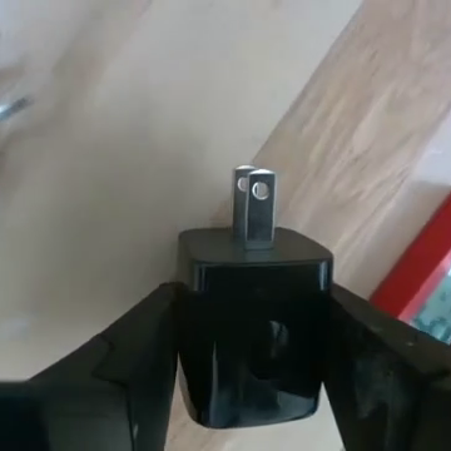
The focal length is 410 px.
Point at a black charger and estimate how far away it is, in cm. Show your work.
Position in the image: (254, 268)
Endpoints: (247, 427), (260, 169)
Size in the image = sqrt((260 - 247)^2 + (427 - 169)^2) = 258 px
Real size: about 5.9 cm
Distance from the camera = focal length * real size / size in the image = 410 * 5.9 / 258 = 9.4 cm
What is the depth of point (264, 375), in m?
0.09
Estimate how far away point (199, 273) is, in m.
0.09
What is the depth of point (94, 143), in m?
0.10
